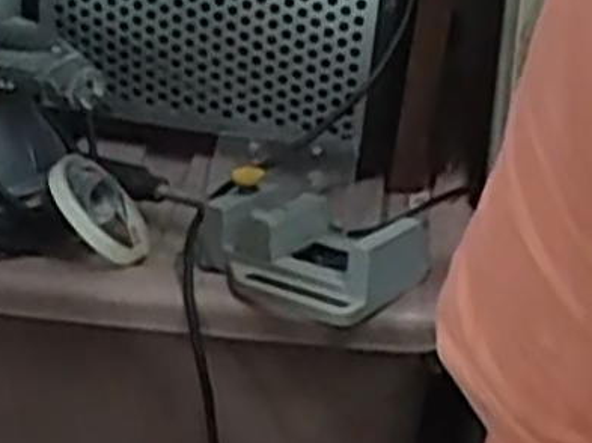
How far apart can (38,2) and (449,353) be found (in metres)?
0.521

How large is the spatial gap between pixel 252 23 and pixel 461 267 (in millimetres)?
491

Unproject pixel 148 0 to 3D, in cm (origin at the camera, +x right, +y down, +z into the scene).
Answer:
(-11.4, -17.1, 89.6)

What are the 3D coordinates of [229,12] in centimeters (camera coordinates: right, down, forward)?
(-5.0, -15.9, 88.5)

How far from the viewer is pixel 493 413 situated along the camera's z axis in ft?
1.380

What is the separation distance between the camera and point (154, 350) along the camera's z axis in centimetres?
79.9

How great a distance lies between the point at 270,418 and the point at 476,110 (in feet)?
0.928

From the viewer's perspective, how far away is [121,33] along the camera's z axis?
35.83 inches

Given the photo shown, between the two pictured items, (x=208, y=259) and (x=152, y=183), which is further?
(x=152, y=183)

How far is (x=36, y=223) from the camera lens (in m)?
0.810

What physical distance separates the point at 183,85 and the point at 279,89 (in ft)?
0.268

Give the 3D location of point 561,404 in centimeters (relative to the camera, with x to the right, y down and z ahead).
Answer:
(8.4, 5.8, 37.9)

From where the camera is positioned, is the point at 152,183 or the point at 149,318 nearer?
the point at 149,318

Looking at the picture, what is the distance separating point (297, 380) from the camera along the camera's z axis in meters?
0.806

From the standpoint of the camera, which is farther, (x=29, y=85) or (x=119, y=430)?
(x=119, y=430)

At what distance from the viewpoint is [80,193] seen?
78.4 cm

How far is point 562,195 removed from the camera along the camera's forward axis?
33.8 centimetres

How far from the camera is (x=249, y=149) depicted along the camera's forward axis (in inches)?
35.92

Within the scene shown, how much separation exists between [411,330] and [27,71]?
0.303m

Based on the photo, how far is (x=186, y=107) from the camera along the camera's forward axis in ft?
3.071

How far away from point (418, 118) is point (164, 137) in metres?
0.211
